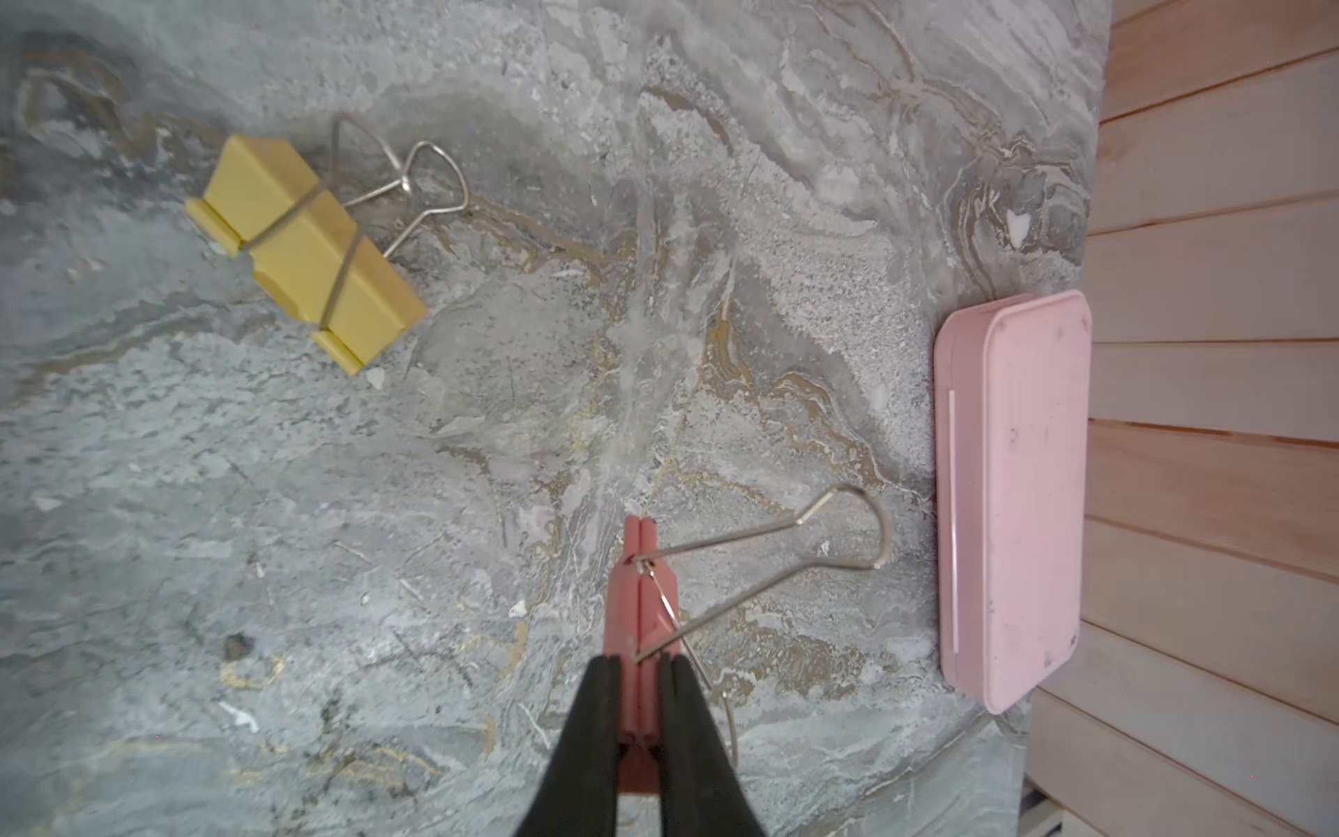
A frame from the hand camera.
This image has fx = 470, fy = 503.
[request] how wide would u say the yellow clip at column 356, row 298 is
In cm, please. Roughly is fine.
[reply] Around 3 cm, I'd say.
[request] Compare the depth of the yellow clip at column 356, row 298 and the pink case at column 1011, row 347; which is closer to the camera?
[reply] Closer: the yellow clip
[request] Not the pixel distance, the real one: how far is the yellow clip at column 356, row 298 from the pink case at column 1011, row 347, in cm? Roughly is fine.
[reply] About 26 cm.
